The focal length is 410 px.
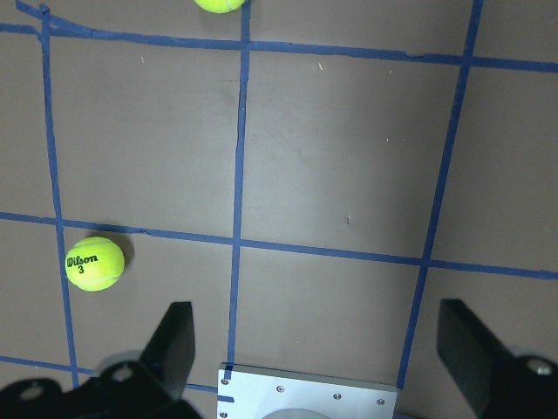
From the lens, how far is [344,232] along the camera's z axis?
50.5 centimetres

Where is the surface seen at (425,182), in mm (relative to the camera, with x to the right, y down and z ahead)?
(162, -29, 477)

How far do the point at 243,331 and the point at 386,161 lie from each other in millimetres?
298

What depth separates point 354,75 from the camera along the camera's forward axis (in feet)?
1.471

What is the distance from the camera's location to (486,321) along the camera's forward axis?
52.4cm

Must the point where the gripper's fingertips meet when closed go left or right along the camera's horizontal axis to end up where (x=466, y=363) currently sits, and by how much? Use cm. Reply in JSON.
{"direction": "right", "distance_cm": 4.2}

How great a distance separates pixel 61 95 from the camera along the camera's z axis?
0.485 meters

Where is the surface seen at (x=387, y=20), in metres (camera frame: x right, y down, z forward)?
(0.107, -0.197, 0.429)

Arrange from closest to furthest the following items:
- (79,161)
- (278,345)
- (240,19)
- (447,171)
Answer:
(240,19), (447,171), (79,161), (278,345)

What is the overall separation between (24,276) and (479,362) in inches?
24.51

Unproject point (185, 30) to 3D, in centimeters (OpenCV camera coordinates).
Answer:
(-11.2, -19.7, 45.0)

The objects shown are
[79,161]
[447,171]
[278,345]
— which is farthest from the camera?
[278,345]

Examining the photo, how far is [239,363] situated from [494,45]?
508 millimetres

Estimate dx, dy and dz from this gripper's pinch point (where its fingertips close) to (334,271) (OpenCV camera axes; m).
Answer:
(0.050, 0.042, 0.363)

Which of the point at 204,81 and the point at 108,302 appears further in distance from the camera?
the point at 108,302

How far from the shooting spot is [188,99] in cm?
47.3

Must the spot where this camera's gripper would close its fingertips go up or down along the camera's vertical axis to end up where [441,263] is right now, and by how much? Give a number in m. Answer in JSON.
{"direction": "down", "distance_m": 0.030}

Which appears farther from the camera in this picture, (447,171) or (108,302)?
(108,302)

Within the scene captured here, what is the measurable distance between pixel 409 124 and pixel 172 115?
0.274m

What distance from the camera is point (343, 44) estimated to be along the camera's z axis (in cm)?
44.0

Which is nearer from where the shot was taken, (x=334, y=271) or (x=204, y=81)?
(x=204, y=81)

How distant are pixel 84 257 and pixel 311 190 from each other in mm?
282

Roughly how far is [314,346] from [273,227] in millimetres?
180

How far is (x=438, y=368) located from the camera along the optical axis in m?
0.552

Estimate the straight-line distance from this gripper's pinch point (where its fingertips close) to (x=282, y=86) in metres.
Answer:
0.348

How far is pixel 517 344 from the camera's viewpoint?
1.737ft

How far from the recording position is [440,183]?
0.476 meters
